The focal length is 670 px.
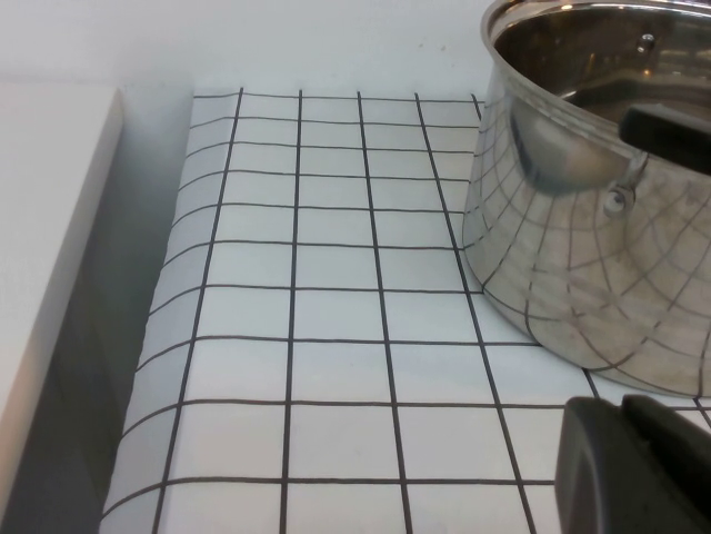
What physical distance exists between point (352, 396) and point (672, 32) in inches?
11.89

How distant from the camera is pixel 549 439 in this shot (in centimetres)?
30.4

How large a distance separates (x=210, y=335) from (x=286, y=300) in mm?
46

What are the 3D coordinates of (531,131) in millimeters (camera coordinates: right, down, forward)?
(78, -63, 293)

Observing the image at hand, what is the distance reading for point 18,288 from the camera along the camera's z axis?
1.228 ft

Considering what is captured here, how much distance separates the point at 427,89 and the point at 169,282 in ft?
1.013

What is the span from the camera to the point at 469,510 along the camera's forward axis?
0.899ft

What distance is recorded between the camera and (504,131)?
1.043 ft

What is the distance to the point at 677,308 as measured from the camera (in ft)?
0.936

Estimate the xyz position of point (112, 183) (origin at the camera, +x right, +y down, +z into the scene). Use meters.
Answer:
(-0.228, -0.089, 0.644)

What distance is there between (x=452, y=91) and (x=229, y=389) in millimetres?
376

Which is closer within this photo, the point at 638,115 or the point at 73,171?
the point at 638,115

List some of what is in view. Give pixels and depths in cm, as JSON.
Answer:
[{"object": "white ledge", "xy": [44, 223], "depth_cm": 42.6}]

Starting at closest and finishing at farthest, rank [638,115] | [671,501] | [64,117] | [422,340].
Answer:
[671,501] < [638,115] < [422,340] < [64,117]

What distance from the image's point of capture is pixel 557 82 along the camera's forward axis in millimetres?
420

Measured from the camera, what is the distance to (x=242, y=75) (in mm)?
575

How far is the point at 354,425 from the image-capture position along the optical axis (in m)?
0.303

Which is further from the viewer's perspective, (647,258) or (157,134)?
(157,134)
